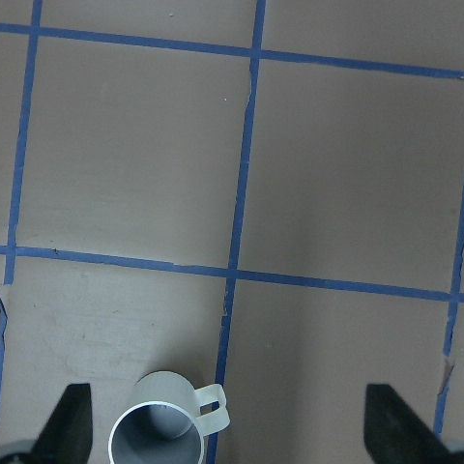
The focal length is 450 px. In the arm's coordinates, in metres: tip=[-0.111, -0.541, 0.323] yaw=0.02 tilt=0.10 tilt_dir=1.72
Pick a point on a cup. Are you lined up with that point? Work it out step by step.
Cup: at (162, 429)
Where the gripper would land: (206, 284)
Gap right in the image ≈ -0.048 m
Gap up in the image ≈ -0.158 m
Image right, in the arm's axes = (cos(yaw), sin(yaw)) = (cos(0.02), sin(0.02)) = (1.000, 0.020)
Image up, in the arm's axes = (-sin(yaw), cos(yaw)) = (-0.020, 1.000)
Move = gap right × image right + gap up × image up = -0.048 × (1.000, 0.020) + (-0.158) × (-0.020, 1.000) = (-0.045, -0.159) m
New position = tip + move = (-0.111, -0.541) + (-0.045, -0.159) = (-0.156, -0.700) m
Distance to move = √((-0.045)² + (-0.159)²) = 0.165 m
Lined up (within 0.02 m)? 0.165 ≥ 0.02, so no
